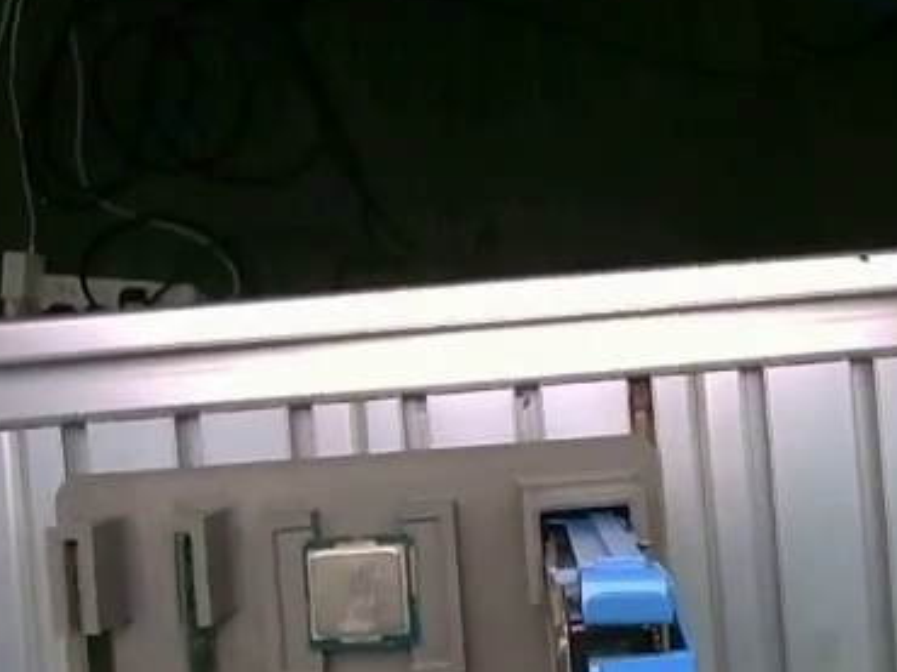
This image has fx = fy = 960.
By my estimate, the processor chip is 31.6 cm from the camera.
Side to side, the width of the processor chip is about 3.4 cm.
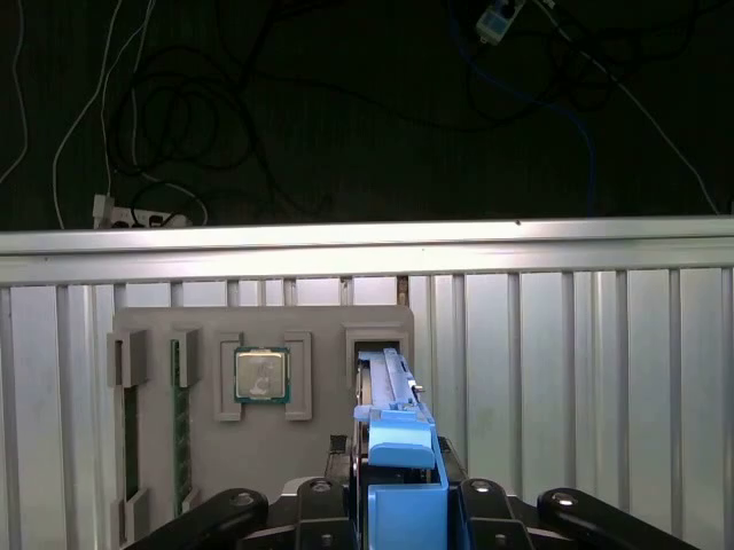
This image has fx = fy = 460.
By my estimate, the processor chip is 30.1 cm from the camera.
